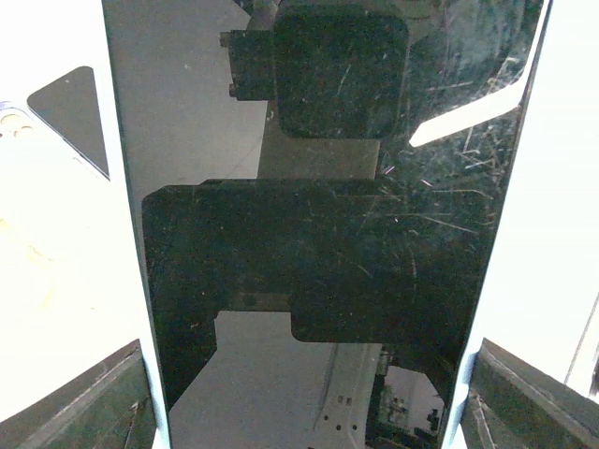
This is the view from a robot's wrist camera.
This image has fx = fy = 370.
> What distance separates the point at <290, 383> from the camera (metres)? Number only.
0.097
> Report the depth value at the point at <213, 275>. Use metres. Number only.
0.083
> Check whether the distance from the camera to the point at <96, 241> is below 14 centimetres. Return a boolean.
False
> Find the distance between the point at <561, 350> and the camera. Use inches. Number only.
14.6
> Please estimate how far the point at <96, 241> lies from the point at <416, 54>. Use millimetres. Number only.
308
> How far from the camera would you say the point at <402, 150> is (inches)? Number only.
2.8
